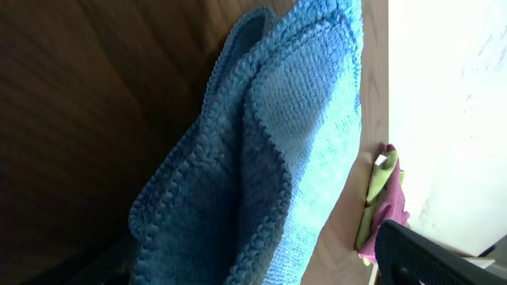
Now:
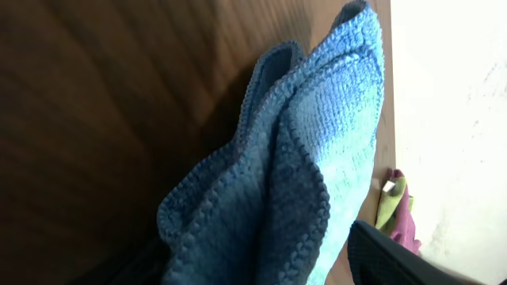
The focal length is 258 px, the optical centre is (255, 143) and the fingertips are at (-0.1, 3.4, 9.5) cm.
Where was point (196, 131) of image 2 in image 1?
[188, 88]
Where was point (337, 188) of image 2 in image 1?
[322, 155]
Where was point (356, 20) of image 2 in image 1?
out of view
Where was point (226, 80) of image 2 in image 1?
[216, 38]
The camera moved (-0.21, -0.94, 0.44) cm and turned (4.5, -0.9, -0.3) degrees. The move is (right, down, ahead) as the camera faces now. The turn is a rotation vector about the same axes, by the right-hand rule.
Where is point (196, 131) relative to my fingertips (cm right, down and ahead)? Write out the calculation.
Match in image 1: (188, 88)
Lens distortion: small
Corrected for the turn = (188, 88) rotated by (-4.5, 0.9, 0.3) degrees = (193, 109)
Disparity in y = 109 - 131 = -22 px
Pixels from centre = 109 - 143 = -34 px
Depth = (focal length * move down - pixels from centre * move ahead) / disparity = (258 * (-0.94) - (-34) * 0.44) / (-22) = (-242.52 - (-14.96)) / (-22) = -227.56 / (-22) = 10.3 cm
Right of the camera = (x - centre x) * depth / focal length = (196 - 255) * 10.3 / 258 = -2.4 cm
Down from the camera = (y - centre y) * depth / focal length = (131 - 143) * 10.3 / 258 = -0.5 cm
From the fingertips = (right, down, depth) - fingertips = (-2.4, -0.5, 10.3) - (-0.1, 3.4, 9.5) = (-2.3, -3.9, 0.8) cm
Between the fingers? no
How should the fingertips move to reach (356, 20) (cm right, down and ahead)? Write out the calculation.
Match in image 1: out of view, so can't triangulate
Depth ≈ 8.7 cm
Right of the camera = (x - centre x) * depth / focal length = (356 - 255) * 8.7 / 258 = 3.4 cm
Down from the camera = (y - centre y) * depth / focal length = (20 - 143) * 8.7 / 258 = -4.1 cm
From the fingertips = (right, down, depth) - fingertips = (3.4, -4.1, 8.7) - (-0.1, 3.4, 9.5) = (3.5, -7.5, -0.8) cm
Between the fingers? no
